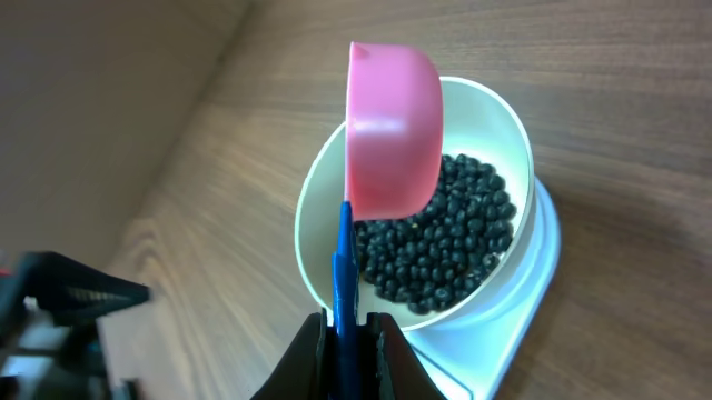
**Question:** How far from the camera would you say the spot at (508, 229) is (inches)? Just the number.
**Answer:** 9.1

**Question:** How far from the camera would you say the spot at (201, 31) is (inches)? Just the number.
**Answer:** 31.5

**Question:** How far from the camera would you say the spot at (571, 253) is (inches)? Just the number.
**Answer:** 9.5

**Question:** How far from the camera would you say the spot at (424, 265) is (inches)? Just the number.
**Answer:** 9.6

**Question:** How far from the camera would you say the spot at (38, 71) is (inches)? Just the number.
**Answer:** 26.0

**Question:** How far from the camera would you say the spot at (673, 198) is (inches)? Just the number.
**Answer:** 8.5

